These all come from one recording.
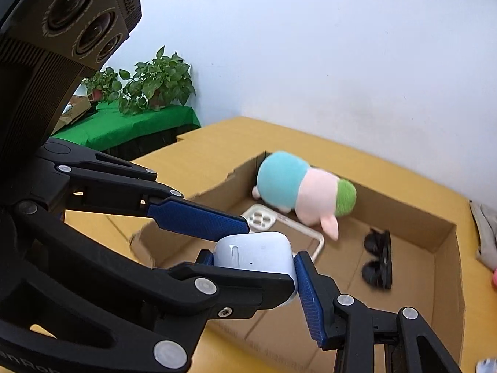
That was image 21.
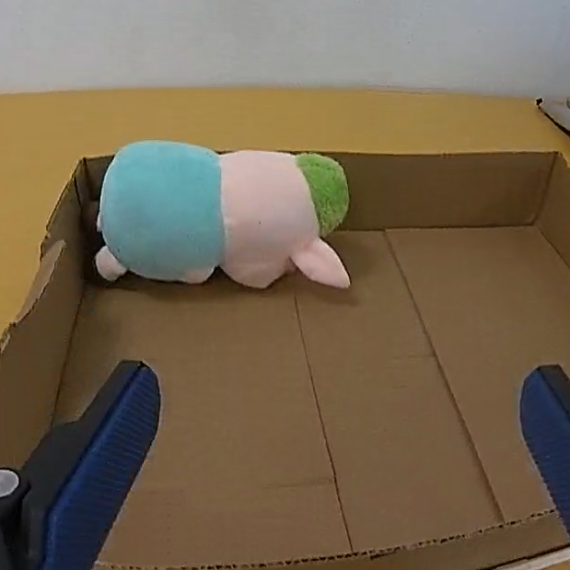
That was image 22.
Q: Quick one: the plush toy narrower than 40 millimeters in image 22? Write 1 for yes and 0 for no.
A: 0
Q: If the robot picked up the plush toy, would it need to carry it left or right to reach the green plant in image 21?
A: Left.
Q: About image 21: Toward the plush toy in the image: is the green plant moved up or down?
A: Down.
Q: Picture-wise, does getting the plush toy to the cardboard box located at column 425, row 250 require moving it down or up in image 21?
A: Down.
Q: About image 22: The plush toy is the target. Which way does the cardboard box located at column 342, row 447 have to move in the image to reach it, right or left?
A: Left.
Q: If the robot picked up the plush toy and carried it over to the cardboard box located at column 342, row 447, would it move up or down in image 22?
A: Down.
